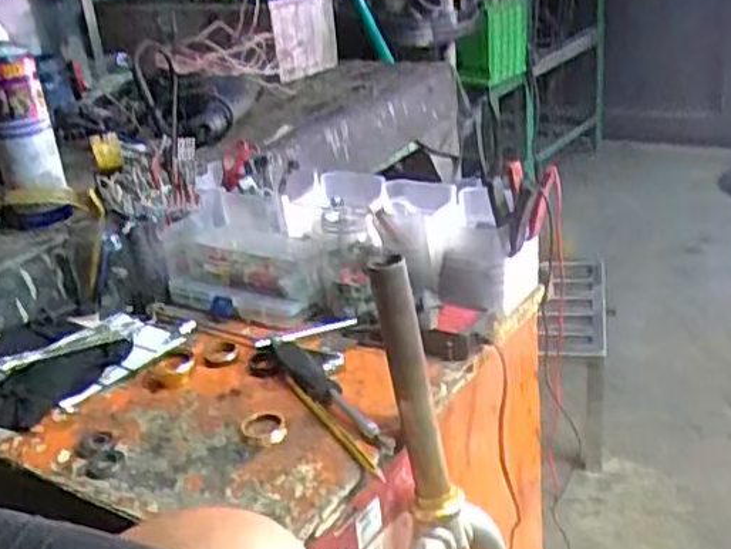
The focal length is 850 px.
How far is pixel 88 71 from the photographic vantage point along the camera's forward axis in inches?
63.61

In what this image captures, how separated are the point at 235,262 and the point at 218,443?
24.6cm

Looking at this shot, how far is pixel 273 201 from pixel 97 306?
21.6 centimetres

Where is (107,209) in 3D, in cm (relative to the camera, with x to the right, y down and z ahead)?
(-27.2, -6.8, 88.9)

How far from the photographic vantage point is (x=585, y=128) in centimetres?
270.1

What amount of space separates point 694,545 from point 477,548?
1.950 feet

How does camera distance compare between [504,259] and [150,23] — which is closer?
[504,259]

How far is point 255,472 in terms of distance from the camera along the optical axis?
2.101 ft

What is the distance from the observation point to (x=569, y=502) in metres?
1.292

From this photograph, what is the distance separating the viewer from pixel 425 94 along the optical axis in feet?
4.498

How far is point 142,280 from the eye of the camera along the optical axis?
35.89 inches

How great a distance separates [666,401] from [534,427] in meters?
0.819

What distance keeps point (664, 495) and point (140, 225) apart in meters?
0.903

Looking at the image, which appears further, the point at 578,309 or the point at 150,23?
the point at 150,23

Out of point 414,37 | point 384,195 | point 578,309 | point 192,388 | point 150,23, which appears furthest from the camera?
point 414,37

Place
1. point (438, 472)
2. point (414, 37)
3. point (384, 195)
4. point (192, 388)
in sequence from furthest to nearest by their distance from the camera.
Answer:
point (414, 37) > point (384, 195) > point (192, 388) > point (438, 472)

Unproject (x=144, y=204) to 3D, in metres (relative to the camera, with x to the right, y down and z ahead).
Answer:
(-0.235, -0.075, 0.898)

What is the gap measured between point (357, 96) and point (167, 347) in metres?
0.741

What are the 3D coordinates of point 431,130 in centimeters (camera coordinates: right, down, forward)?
(12.0, -26.2, 153.7)

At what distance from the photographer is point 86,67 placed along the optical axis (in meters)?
1.622

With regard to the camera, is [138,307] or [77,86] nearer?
[138,307]

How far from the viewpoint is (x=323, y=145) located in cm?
128.1

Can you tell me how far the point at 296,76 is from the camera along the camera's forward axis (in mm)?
1489
